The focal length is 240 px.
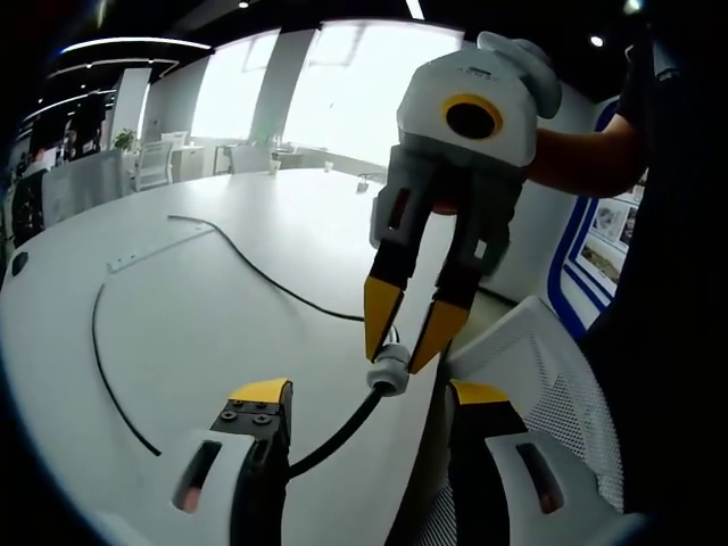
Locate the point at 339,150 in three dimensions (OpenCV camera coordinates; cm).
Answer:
(-33.6, -147.1, 254.7)

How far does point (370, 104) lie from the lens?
2195mm

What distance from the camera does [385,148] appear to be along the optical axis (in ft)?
7.740

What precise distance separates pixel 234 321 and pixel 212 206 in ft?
1.809

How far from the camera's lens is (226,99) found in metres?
2.706

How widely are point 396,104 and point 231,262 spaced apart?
2550mm

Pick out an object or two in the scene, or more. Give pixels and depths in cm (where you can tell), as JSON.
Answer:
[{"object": "cable", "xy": [345, 433]}, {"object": "gland", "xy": [389, 369], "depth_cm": 12.3}]

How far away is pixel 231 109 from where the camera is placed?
2.758 m

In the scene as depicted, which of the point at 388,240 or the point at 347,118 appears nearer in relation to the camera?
the point at 388,240

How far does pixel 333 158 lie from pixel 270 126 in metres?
1.185

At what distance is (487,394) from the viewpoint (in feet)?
0.281

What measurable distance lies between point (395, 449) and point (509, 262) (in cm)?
244.6

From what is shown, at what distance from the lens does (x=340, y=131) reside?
244.4 cm

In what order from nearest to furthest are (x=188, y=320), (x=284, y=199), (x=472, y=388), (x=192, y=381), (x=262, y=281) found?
(x=472, y=388) → (x=192, y=381) → (x=188, y=320) → (x=262, y=281) → (x=284, y=199)

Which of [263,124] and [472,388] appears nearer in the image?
[472,388]

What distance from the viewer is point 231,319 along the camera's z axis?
0.990 feet

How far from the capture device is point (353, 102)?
225.0cm

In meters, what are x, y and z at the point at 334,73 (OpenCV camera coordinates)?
(-0.404, -2.471, 2.146)
